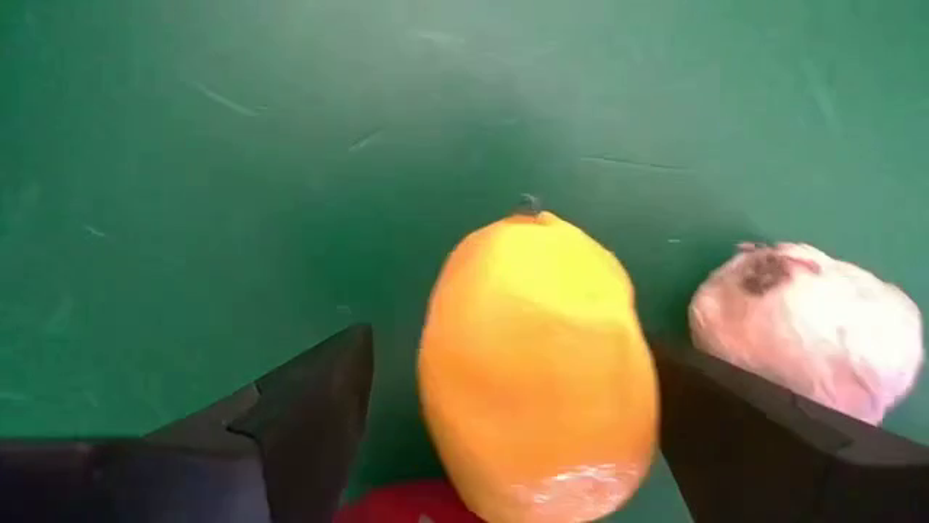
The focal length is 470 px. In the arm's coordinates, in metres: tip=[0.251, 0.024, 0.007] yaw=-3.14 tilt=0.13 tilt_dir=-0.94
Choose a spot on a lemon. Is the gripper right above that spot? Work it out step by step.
Lemon: at (537, 371)
Where the gripper would land: (511, 345)
Offset right in the picture: about 0.004 m
Offset up in the picture: about 0.008 m, ignoring height (the point only appears below the landing spot because of the viewpoint)
Picture right, in the arm's axes = (cos(yaw), sin(yaw)) = (cos(-3.14), sin(-3.14)) = (-1.000, -0.002)
Picture up, in the arm's axes = (-sin(yaw), cos(yaw)) = (0.002, -1.000)
Move = offset right * picture right + offset up * picture up = 0.004 * (-1.000, -0.002) + 0.008 * (0.002, -1.000) = (-0.004, -0.008) m
Goal = tip + move = (0.251, 0.024) + (-0.004, -0.008) = (0.247, 0.016) m
Distance to move = sqrt((-0.004)^2 + (-0.008)^2) = 0.009 m
Lined up (within 0.02 m)? 0.009 < 0.02, so yes
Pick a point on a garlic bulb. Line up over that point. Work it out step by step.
Garlic bulb: at (806, 327)
Where the gripper would land: (511, 345)
Offset right in the picture: about 0.054 m
Offset up in the picture: about 0.013 m
Picture right, in the arm's axes = (cos(yaw), sin(yaw)) = (cos(-3.14), sin(-3.14)) = (-1.000, -0.002)
Picture up, in the arm's axes = (-sin(yaw), cos(yaw)) = (0.002, -1.000)
Move = offset right * picture right + offset up * picture up = 0.054 * (-1.000, -0.002) + 0.013 * (0.002, -1.000) = (-0.054, -0.013) m
Goal = tip + move = (0.251, 0.024) + (-0.054, -0.013) = (0.197, 0.011) m
Distance to move = sqrt((-0.054)^2 + (-0.013)^2) = 0.056 m
Lined up before moving (within 0.02 m)? 0.056 >= 0.02, so no
